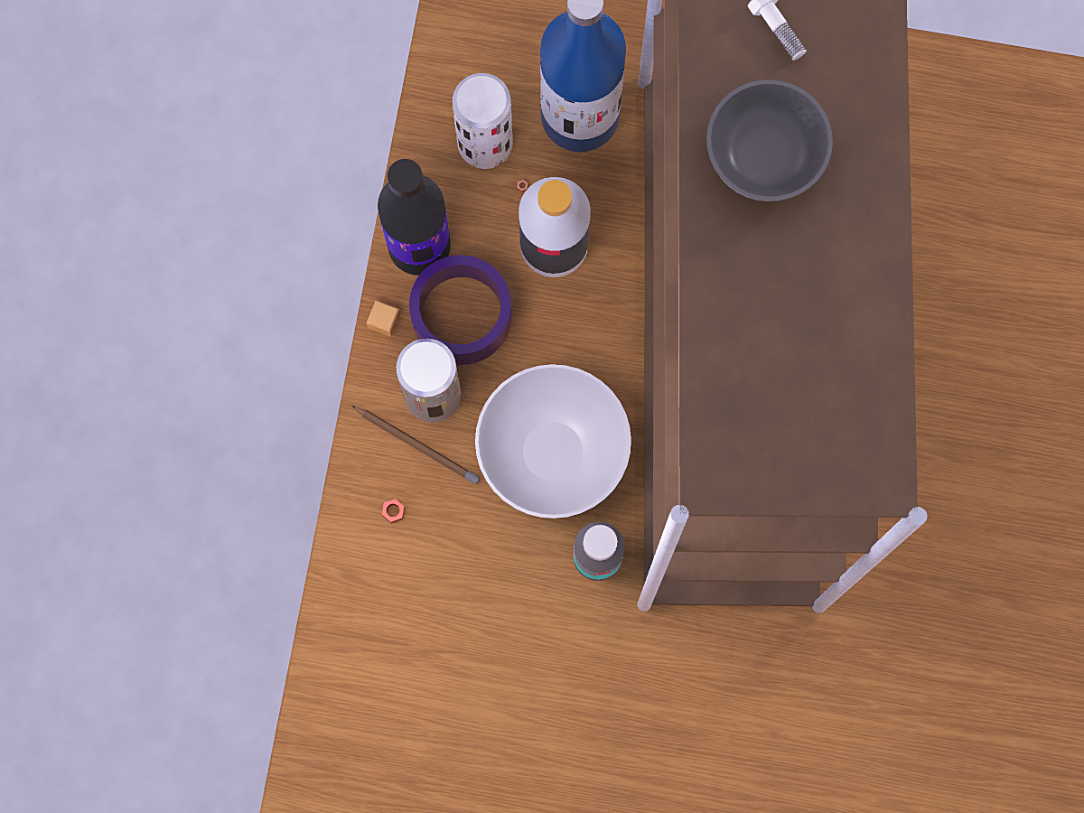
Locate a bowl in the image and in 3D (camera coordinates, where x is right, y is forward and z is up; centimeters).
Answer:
(769, 140), at (15.9, 163.9, 18.6)

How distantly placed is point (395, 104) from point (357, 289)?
26.8cm

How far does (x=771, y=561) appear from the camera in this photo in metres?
1.973

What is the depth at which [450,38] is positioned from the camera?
7.454 ft

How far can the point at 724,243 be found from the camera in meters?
1.629

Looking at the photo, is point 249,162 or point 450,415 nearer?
point 450,415

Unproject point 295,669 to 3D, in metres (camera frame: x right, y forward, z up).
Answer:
(-0.227, 2.157, -0.243)

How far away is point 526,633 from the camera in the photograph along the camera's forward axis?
2.163 metres

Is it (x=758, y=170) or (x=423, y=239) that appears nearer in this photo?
(x=758, y=170)

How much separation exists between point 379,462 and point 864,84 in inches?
28.28

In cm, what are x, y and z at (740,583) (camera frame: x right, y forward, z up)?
(18.3, 216.2, -16.3)

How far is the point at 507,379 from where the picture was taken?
84.49 inches

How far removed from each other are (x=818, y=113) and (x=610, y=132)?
2.063ft

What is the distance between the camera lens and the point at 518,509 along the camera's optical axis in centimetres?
212.3

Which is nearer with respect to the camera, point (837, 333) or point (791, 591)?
point (837, 333)

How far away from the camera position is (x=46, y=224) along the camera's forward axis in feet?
10.513

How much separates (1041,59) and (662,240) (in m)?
0.489

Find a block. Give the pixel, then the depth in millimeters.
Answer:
(383,318), 2195 millimeters

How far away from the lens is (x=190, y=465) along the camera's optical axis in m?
3.141
